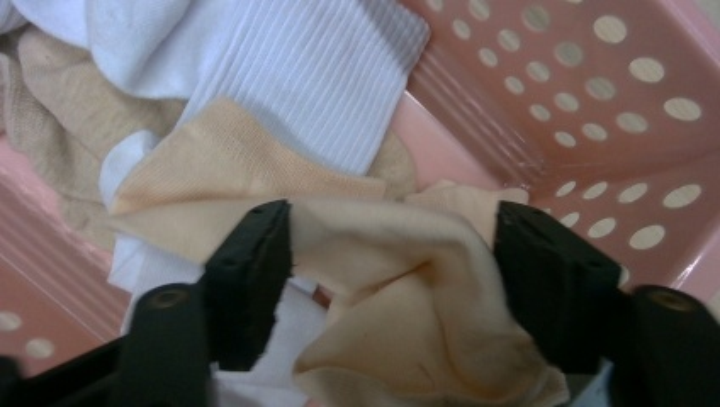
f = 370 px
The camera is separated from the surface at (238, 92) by 131 mm.
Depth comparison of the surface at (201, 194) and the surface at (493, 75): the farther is the surface at (493, 75).
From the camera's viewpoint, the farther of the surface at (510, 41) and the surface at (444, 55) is the surface at (444, 55).
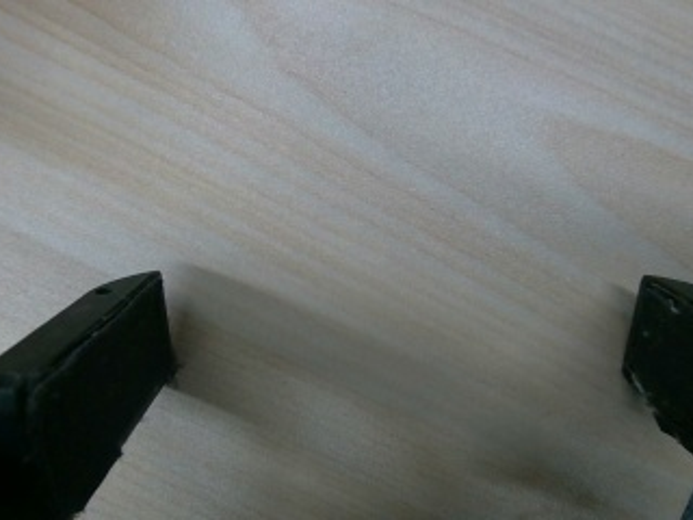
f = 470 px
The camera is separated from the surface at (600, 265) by 96 mm.
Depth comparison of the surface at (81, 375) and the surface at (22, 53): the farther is the surface at (22, 53).
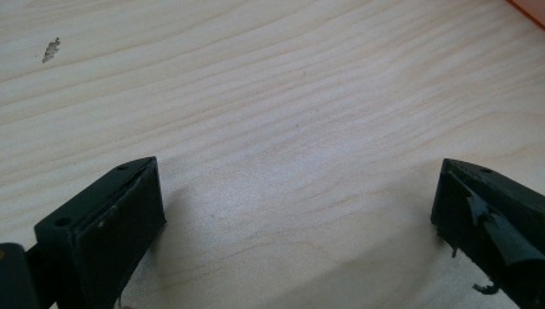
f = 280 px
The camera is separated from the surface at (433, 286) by 93 mm.
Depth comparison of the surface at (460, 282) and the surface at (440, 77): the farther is the surface at (440, 77).
